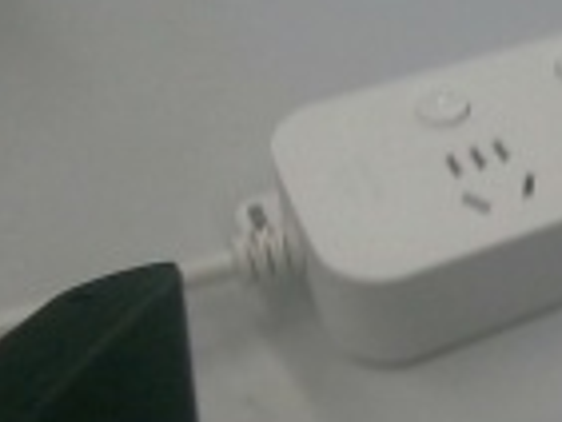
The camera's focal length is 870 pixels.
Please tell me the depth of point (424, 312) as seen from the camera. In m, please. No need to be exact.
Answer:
Approximately 0.20 m.
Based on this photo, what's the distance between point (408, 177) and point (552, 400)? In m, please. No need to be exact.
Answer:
Approximately 0.06 m.
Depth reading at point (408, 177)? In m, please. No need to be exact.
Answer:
Approximately 0.21 m.
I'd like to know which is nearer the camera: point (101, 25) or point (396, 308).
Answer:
Point (396, 308).
